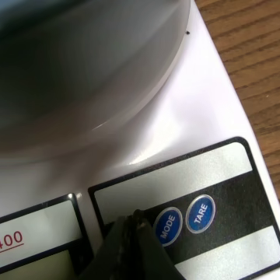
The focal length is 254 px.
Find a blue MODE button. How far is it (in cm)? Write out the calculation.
Pixel: (166, 227)
Edge pixels: (158, 215), (178, 235)
Span in the image = sqrt((178 - 158)^2 + (235 - 215)^2) = 28 px
Real span ≈ 1.1 cm
Depth = focal length * real span / span in the image = 254 * 1.1 / 28 = 10.0 cm
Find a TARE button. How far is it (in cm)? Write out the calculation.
Pixel: (200, 212)
Edge pixels: (200, 195), (200, 233)
Span in the image = 233 - 195 = 38 px
Real span ≈ 1.5 cm
Depth = focal length * real span / span in the image = 254 * 1.5 / 38 = 10.0 cm
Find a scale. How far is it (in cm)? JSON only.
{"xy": [228, 132], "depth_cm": 10.6}
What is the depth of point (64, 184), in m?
0.097
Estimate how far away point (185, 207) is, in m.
0.100
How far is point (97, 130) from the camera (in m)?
0.103
